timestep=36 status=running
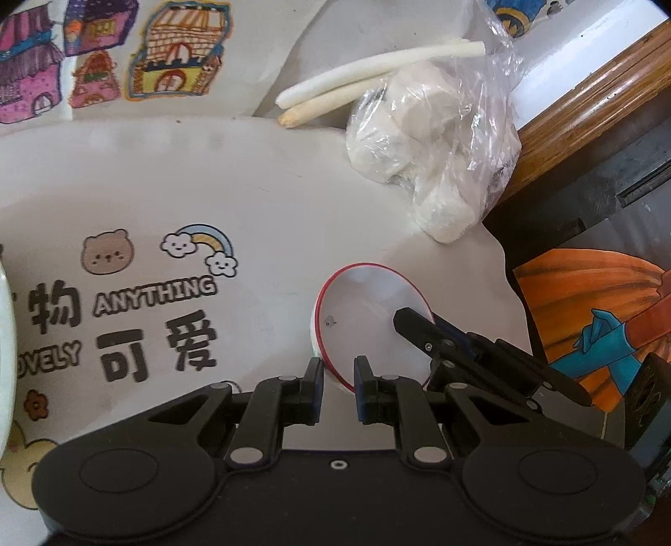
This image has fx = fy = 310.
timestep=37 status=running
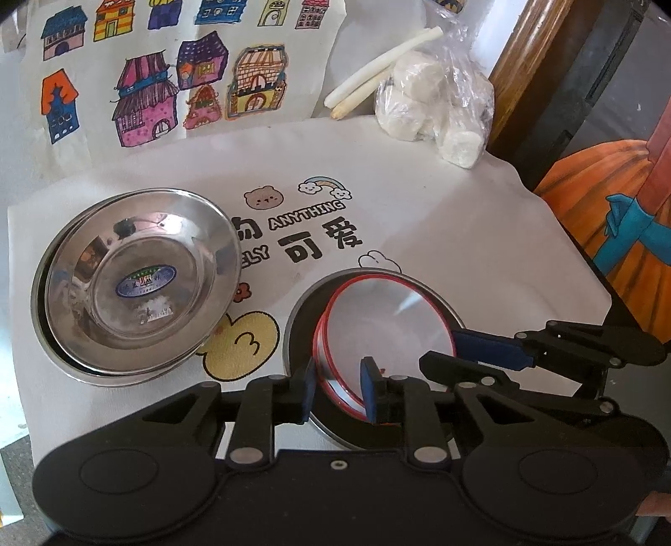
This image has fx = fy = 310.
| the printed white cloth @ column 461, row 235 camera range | 353 mm |
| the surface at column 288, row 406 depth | 94 mm |
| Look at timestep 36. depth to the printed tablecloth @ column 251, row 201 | 245 mm |
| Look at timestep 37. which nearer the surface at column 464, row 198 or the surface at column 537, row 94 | the surface at column 464, row 198 |
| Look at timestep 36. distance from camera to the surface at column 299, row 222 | 264 mm |
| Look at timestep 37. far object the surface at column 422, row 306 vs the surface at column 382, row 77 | the surface at column 382, row 77 |
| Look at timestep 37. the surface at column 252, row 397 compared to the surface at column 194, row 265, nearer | the surface at column 252, row 397 |
